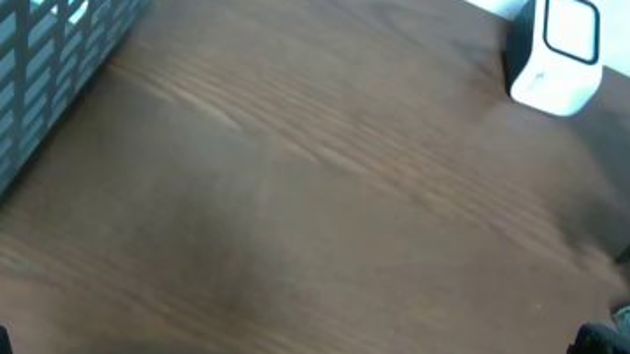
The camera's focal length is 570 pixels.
From the lens, point column 386, row 347 is about 0.43 m away.
Point column 53, row 224 lies at roughly 0.39 m from the camera.
In camera coordinates, point column 199, row 36 has a depth of 0.53 m.
Going straight from point column 53, row 224 to point column 199, row 36 covers 0.23 m.
Point column 261, row 266 appears at a camera distance of 0.43 m.
The distance from the camera to point column 486, row 184 is 0.56 m.
Point column 233, row 266 lies at a distance from point column 486, row 184 of about 0.27 m.
